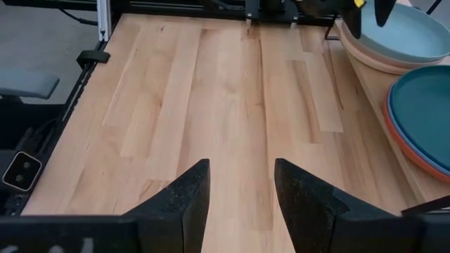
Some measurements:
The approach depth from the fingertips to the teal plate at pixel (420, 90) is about 25.4 centimetres.
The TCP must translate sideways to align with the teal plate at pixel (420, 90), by 29.4 centimetres right.
